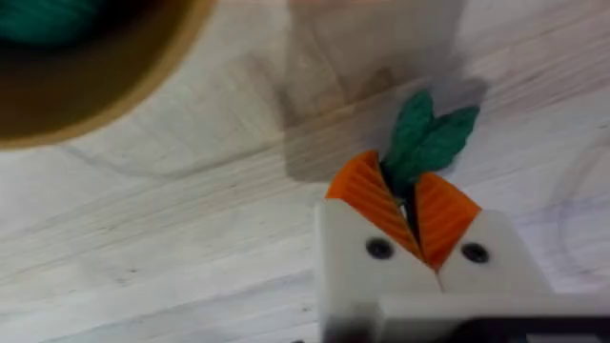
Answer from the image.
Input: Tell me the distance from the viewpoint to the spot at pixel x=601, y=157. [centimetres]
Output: Around 22.0 centimetres
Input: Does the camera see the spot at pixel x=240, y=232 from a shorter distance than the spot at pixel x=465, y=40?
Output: Nope
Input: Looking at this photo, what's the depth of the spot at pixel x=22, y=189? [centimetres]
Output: Around 22.8 centimetres
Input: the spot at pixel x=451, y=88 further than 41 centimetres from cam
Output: Nope
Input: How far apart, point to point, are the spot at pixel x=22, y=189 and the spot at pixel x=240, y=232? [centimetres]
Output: Around 14.5 centimetres
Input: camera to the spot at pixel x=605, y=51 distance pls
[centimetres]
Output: Around 18.0 centimetres
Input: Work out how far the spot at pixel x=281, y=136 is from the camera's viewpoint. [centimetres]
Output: Around 20.8 centimetres
